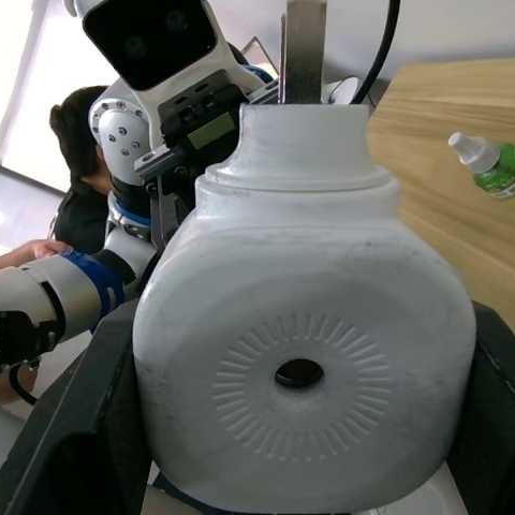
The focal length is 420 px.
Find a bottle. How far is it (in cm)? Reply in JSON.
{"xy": [502, 168], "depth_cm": 37.1}
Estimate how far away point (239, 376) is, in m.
0.069
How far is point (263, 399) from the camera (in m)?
0.071
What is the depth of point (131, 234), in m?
0.344
